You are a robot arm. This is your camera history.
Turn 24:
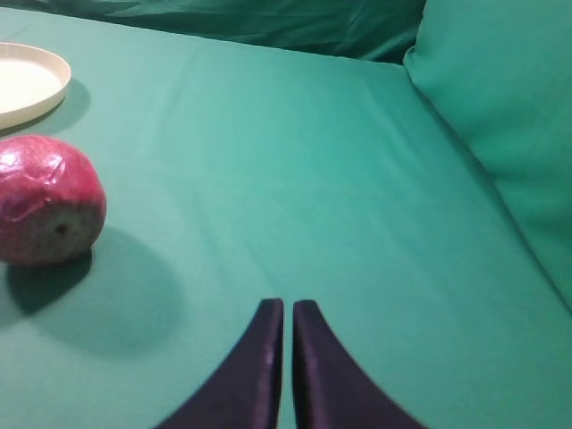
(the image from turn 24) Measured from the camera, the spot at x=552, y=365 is 27 cm away.
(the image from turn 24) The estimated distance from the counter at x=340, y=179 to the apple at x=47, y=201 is 25 cm.
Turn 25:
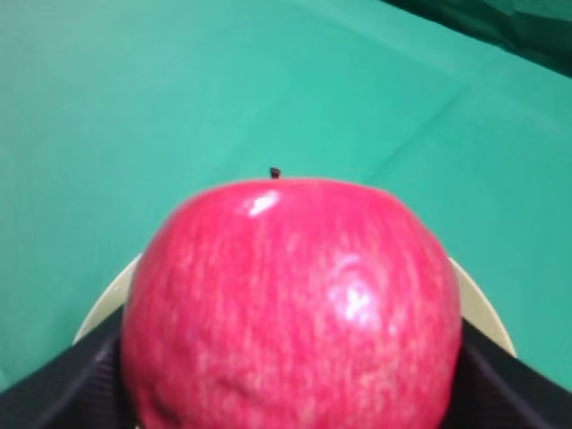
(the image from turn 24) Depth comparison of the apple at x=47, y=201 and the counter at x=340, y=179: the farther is the counter.
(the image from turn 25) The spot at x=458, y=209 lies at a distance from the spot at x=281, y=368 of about 24 cm.
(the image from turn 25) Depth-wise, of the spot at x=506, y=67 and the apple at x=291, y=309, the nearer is the apple at x=291, y=309.
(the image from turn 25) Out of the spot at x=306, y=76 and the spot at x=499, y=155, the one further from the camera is the spot at x=306, y=76.
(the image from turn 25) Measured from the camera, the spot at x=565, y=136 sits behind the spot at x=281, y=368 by 24 cm.
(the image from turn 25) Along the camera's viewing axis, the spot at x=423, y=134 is 32 cm out.
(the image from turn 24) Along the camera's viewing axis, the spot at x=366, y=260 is 33 cm out.
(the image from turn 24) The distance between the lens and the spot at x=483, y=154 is 44 cm.
